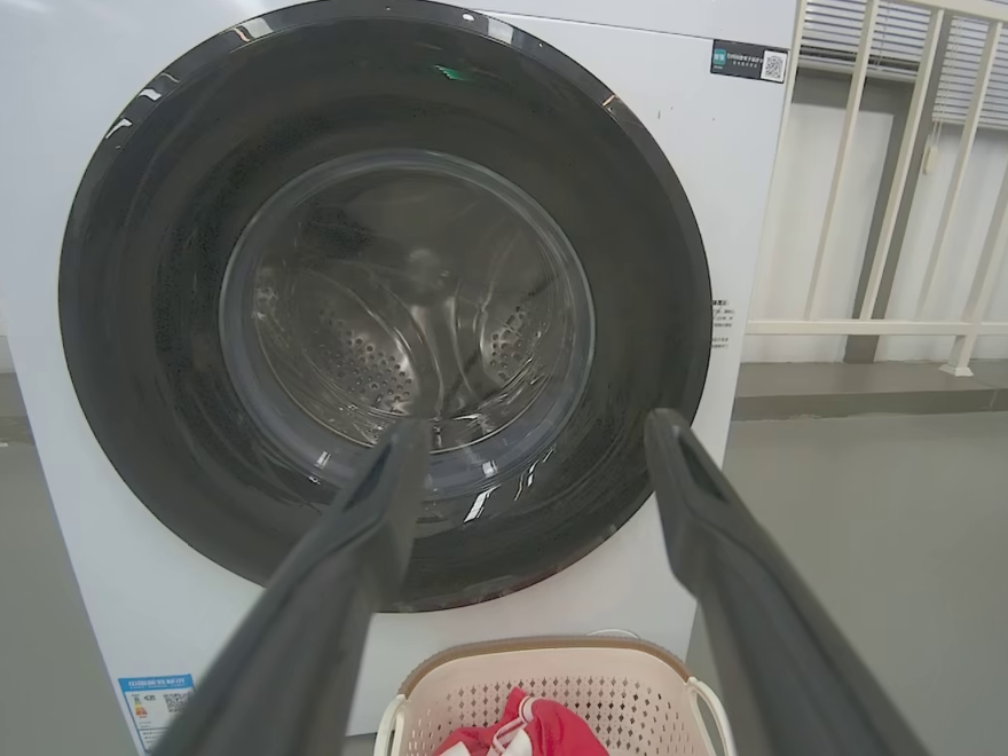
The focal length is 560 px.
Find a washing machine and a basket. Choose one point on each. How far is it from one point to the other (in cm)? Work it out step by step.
Washing machine: at (368, 162), depth ≈ 40.6 cm
Basket: at (617, 679), depth ≈ 59.4 cm
Difference in the image plane ≈ 52.3 cm
Depth difference = 59.4 - 40.6 = 18.8 cm
Distance = √(difference in the image plane² + depth difference²) = √(52.3² + 18.8²) = 55.6 cm
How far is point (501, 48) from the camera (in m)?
0.36
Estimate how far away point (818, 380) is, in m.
1.63
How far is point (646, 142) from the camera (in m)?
0.40
